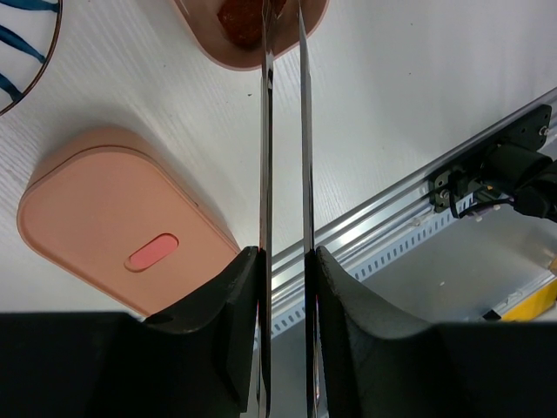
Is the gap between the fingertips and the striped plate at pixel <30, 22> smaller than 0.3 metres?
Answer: yes
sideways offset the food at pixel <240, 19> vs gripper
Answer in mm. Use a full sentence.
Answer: The arm's lateral step to align the jaws with the food at pixel <240, 19> is 33 millimetres left.
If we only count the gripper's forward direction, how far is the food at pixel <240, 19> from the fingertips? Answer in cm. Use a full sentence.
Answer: Ignoring sideways offset, the food at pixel <240, 19> is ahead of the fingertips along the gripper's axis by 17.4 centimetres.
